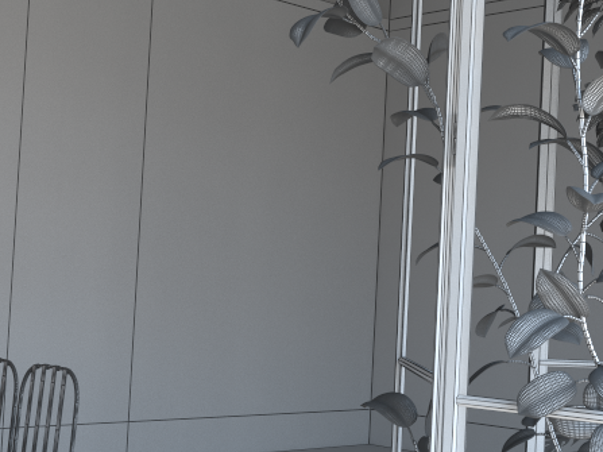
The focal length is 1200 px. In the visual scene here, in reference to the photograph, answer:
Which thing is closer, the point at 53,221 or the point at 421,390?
the point at 53,221

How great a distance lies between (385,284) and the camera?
10781 millimetres

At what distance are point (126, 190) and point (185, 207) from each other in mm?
539

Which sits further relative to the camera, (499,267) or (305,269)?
(305,269)

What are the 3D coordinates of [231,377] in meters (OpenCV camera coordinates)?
(-0.56, 1.22, 9.78)

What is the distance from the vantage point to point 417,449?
281 cm

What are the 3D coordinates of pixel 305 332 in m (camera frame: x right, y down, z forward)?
(0.04, 0.91, 10.30)

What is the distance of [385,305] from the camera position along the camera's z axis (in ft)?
35.3

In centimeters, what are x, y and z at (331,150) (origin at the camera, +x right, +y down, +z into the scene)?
(26, -66, 1051)

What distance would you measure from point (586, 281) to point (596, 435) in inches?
281

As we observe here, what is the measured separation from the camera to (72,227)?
29.1 ft

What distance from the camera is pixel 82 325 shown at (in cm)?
891

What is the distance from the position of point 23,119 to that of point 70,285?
1.22 m

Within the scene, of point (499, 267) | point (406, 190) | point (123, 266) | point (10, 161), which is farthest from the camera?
point (123, 266)

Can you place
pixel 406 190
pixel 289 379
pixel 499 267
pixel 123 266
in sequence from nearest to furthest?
pixel 499 267 → pixel 406 190 → pixel 123 266 → pixel 289 379

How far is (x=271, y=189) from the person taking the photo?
10071 millimetres

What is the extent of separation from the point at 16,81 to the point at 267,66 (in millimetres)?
2243

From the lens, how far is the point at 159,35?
9368mm

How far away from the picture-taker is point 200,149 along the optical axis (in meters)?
9.61

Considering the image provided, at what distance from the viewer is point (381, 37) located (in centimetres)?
1092

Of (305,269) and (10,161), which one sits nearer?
(10,161)

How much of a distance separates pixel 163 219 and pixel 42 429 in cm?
180

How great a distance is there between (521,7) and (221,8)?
244 cm
